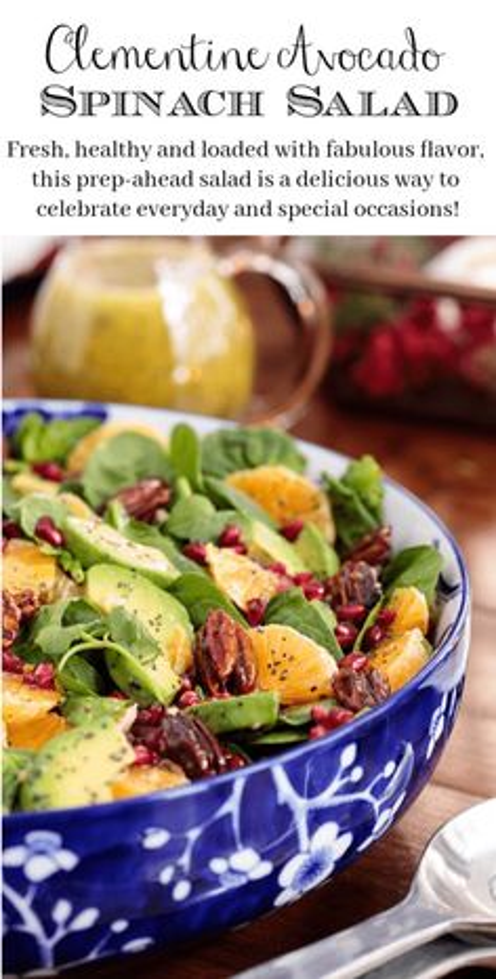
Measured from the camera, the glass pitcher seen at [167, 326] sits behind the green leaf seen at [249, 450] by 21.9 centimetres.
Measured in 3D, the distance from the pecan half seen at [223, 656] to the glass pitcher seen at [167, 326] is 43.0 centimetres.
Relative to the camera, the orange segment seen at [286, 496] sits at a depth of 106.5 centimetres.
